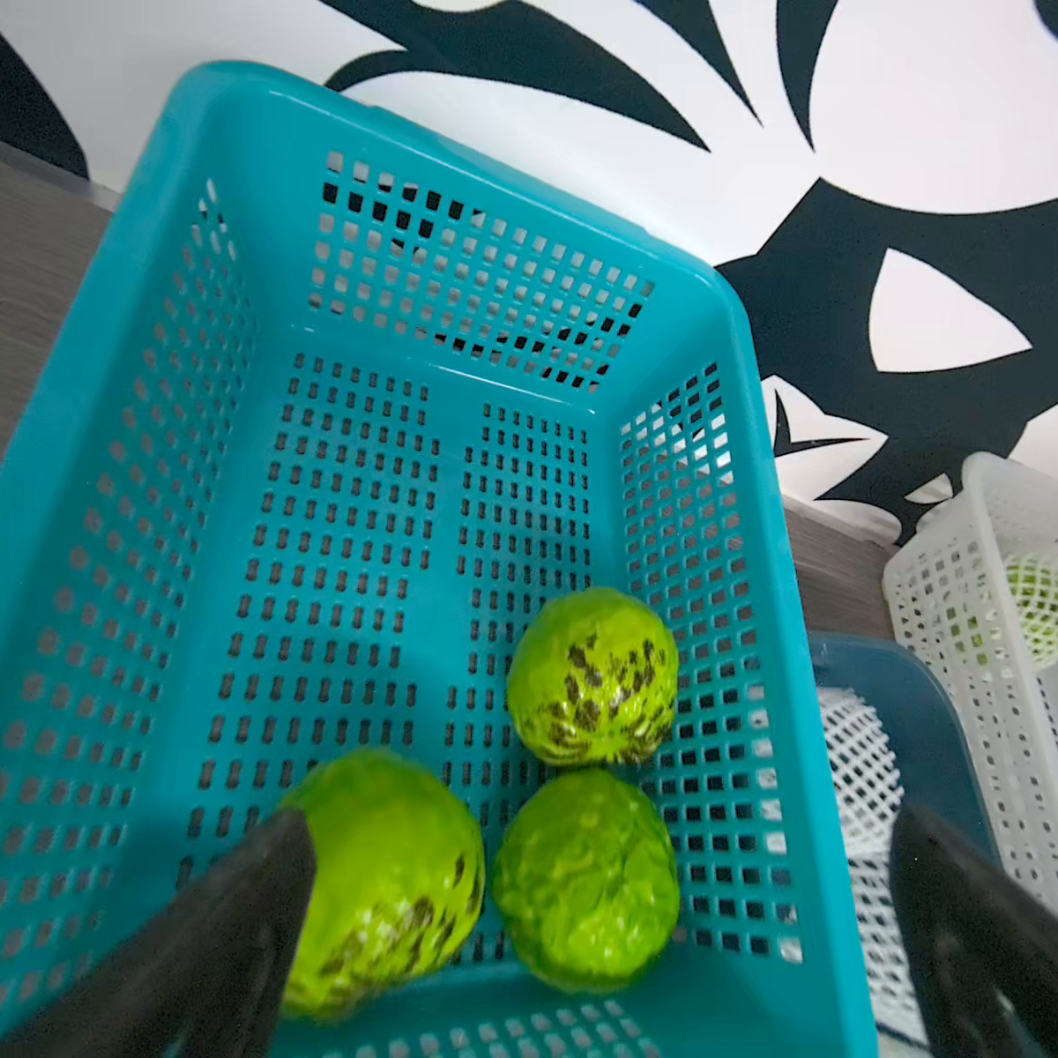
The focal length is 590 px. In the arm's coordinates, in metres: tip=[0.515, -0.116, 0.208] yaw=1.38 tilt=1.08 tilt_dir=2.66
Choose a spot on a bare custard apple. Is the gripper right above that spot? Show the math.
Bare custard apple: pixel (593, 677)
Spot straight below the gripper: (419, 865)
Offset right in the image ≈ 0.060 m
Offset up in the image ≈ 0.060 m
Image right, in the arm's axes = (cos(yaw), sin(yaw)) = (cos(1.38), sin(1.38)) = (0.190, 0.982)
Image up, in the arm's axes = (-sin(yaw), cos(yaw)) = (-0.982, 0.190)
Move = offset right × image right + offset up × image up = 0.060 × (0.190, 0.982) + 0.060 × (-0.982, 0.190) = (-0.048, 0.070) m
Goal = tip + move = (0.515, -0.116) + (-0.048, 0.070) = (0.467, -0.046) m
Distance to move = √((-0.048)² + 0.070²) = 0.085 m
Lined up (within 0.02 m)? 0.085 ≥ 0.02, so no
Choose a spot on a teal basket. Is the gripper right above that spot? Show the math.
Teal basket: pixel (393, 406)
Spot straight below the gripper: (419, 865)
Offset right in the image ≈ -0.028 m
Offset up in the image ≈ 0.200 m
Image right, in the arm's axes = (cos(yaw), sin(yaw)) = (cos(1.38), sin(1.38)) = (0.190, 0.982)
Image up, in the arm's axes = (-sin(yaw), cos(yaw)) = (-0.982, 0.190)
Move = offset right × image right + offset up × image up = -0.028 × (0.190, 0.982) + 0.200 × (-0.982, 0.190) = (-0.202, 0.011) m
Goal = tip + move = (0.515, -0.116) + (-0.202, 0.011) = (0.313, -0.105) m
Distance to move = √((-0.202)² + 0.011²) = 0.202 m
Lined up (within 0.02 m)? 0.202 ≥ 0.02, so no
